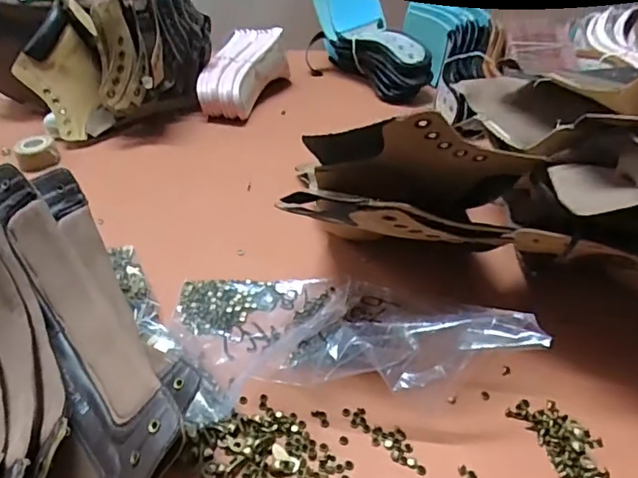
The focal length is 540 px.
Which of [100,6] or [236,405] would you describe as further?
[100,6]

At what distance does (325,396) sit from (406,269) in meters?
0.162

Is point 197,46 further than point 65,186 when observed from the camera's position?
Yes

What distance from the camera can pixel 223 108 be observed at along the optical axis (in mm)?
697

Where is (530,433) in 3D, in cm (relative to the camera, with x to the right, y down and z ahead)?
(12.9, 11.9, 33.9)

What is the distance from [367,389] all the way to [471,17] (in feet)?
1.828

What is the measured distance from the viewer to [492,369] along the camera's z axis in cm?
37.9

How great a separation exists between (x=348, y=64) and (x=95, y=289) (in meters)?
0.617

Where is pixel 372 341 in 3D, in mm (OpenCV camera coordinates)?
(32, 63, 331)

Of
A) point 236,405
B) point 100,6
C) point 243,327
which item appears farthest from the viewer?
point 100,6

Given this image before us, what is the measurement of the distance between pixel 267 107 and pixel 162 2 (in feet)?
0.627

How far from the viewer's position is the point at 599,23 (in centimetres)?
71.9

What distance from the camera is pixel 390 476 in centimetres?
31.7

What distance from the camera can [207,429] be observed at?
0.335 meters

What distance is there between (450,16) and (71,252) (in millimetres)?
600

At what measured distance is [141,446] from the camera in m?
0.244

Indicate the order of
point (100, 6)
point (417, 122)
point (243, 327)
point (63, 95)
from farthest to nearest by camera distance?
1. point (63, 95)
2. point (100, 6)
3. point (243, 327)
4. point (417, 122)

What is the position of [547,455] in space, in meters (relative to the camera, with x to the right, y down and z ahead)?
(0.134, 0.128, 0.328)

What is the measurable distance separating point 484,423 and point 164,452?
204 millimetres

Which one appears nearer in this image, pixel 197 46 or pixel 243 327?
pixel 243 327

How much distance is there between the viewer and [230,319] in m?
0.421

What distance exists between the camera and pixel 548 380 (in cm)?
37.4

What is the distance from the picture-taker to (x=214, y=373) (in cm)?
37.4
